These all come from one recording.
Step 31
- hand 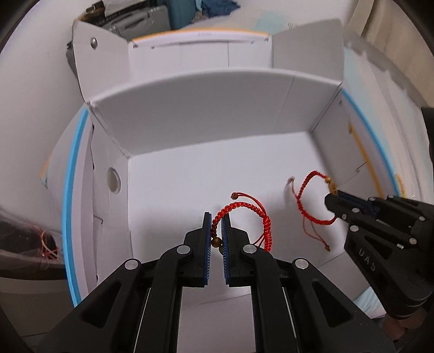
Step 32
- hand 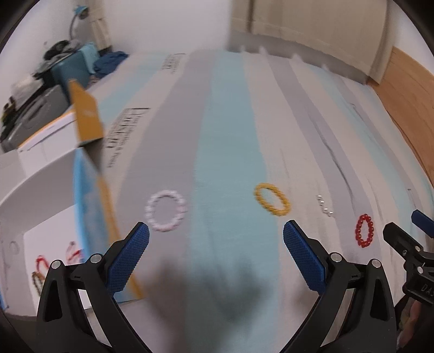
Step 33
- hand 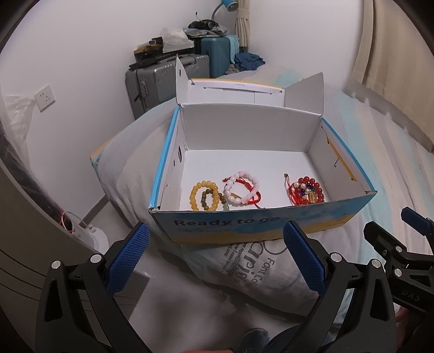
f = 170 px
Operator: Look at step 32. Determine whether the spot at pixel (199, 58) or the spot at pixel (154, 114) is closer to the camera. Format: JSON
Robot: {"estimate": "spot at pixel (154, 114)"}
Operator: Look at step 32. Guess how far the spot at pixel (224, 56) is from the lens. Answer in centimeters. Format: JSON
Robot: {"estimate_cm": 75.5}
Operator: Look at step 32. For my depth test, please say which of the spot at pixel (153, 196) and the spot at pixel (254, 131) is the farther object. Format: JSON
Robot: {"estimate": "spot at pixel (254, 131)"}
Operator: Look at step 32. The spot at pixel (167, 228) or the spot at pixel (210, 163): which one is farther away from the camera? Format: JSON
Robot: {"estimate": "spot at pixel (210, 163)"}
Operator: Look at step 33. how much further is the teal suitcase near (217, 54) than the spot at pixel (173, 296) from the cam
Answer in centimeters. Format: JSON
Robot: {"estimate_cm": 20.6}
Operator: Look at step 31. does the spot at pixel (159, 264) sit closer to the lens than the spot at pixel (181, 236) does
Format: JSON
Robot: {"estimate": true}
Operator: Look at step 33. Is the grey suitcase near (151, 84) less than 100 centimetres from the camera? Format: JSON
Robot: {"estimate": true}
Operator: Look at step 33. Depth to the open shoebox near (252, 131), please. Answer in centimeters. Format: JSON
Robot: {"estimate_cm": 35.5}
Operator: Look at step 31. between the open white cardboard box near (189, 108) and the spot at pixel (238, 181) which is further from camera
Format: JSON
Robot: {"estimate": "spot at pixel (238, 181)"}
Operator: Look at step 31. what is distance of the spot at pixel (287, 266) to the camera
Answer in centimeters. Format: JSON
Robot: {"estimate_cm": 6.7}
